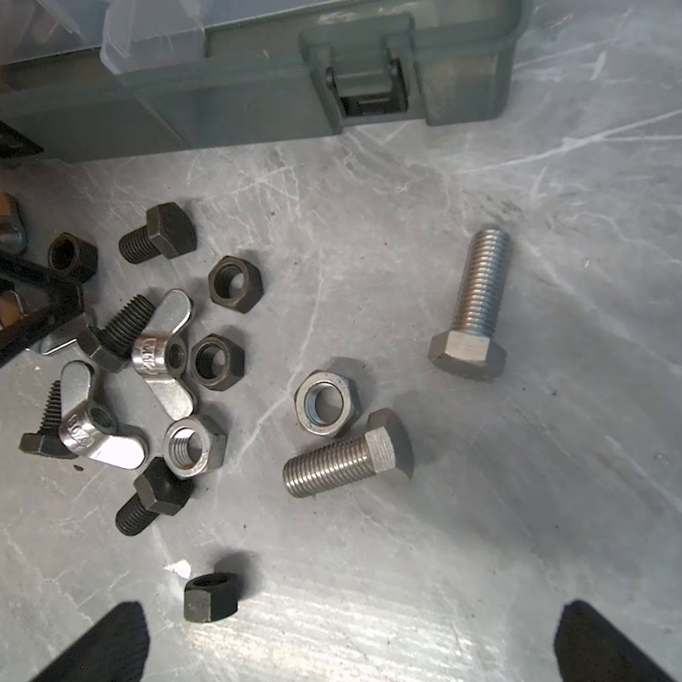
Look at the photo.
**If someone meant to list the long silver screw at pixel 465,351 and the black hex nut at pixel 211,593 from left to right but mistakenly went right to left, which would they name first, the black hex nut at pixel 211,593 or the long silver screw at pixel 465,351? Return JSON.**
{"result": "the long silver screw"}

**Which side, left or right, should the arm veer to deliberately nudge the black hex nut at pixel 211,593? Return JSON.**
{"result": "left"}

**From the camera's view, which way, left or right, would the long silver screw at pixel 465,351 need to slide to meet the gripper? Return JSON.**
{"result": "left"}

